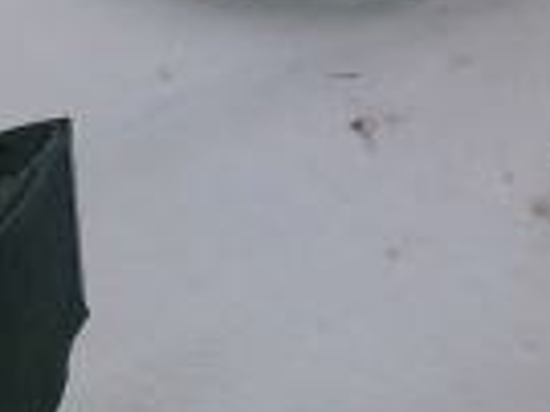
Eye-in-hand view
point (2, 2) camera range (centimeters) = 27.5
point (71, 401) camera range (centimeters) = 17.0
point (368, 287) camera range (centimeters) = 18.9
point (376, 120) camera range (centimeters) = 22.8
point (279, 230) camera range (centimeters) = 20.1
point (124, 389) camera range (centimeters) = 17.2
